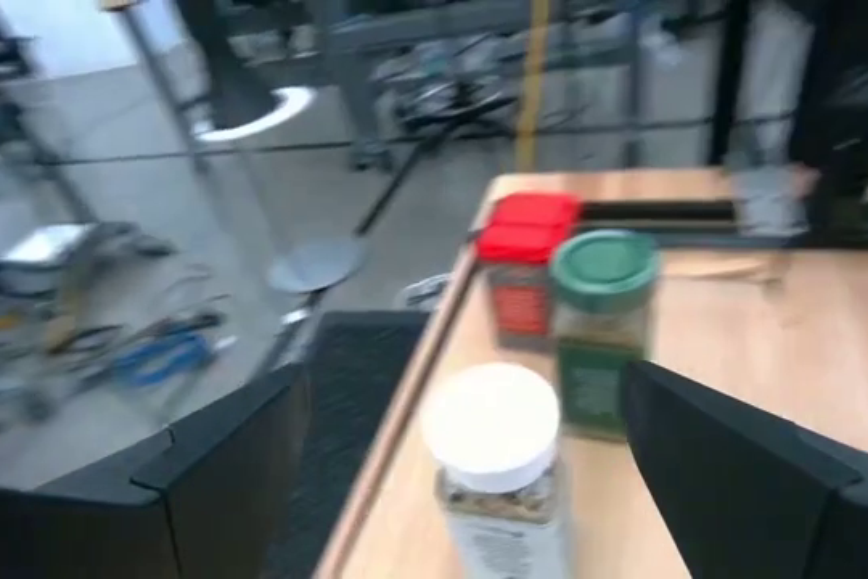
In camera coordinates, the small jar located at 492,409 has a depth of 17.7 cm.
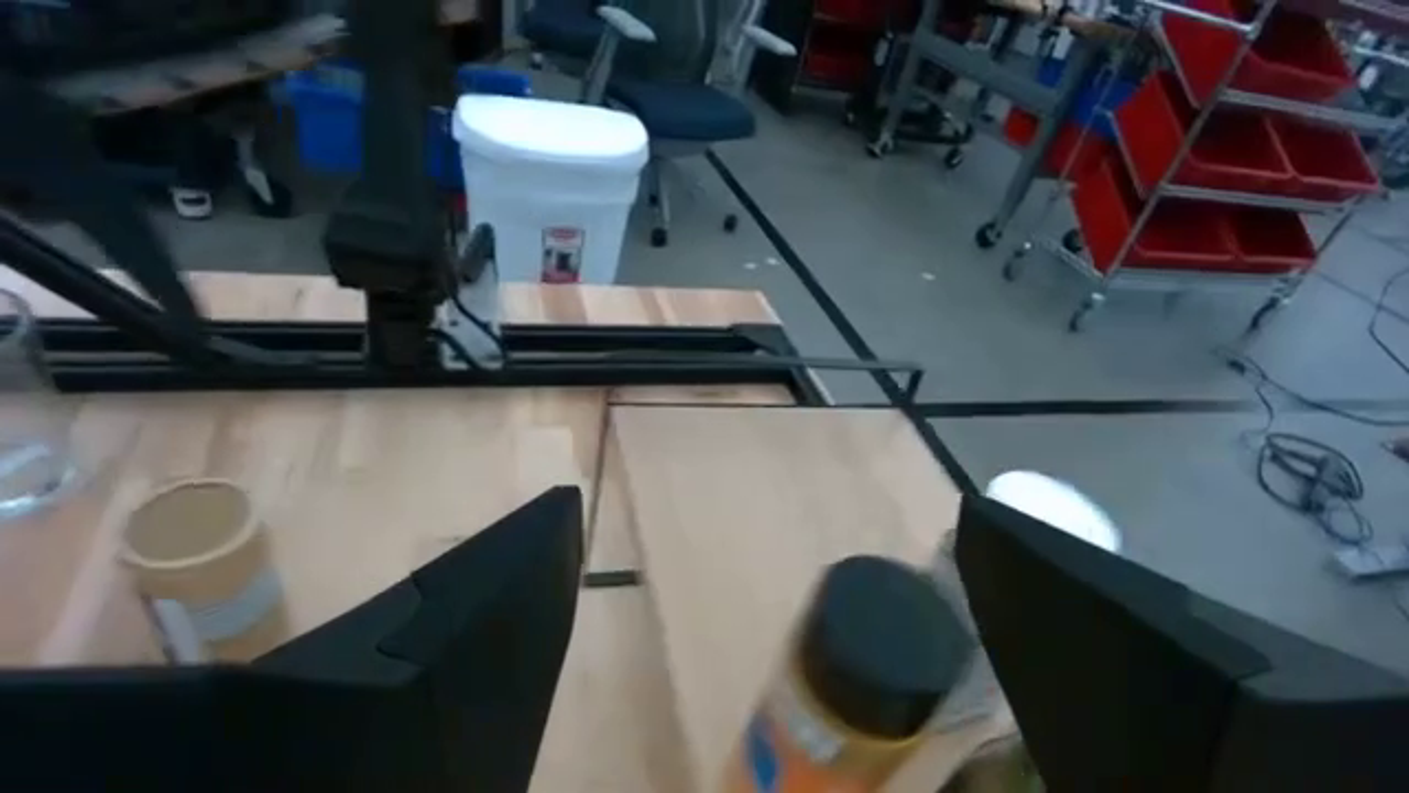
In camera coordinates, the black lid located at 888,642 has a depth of 18.4 cm.
